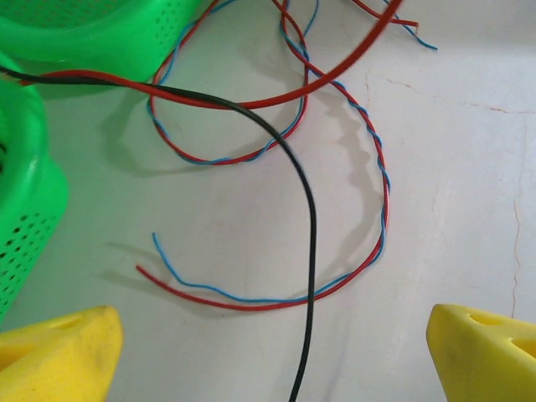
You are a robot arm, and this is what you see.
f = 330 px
How far is the basket at (32, 182) displaced vertically from the end effector's aim, in the end effector frame in centimeters? Leave out the unit. Use signs: + is up. Answer: 1.5
how far forward along the gripper's axis is the basket at (32, 182) relative to the finger tips
Measure in centimeters. Leave out the unit. Answer: 6.9
Before grasping the basket at (32, 182), does the gripper need to go left? Return a boolean. Answer: True
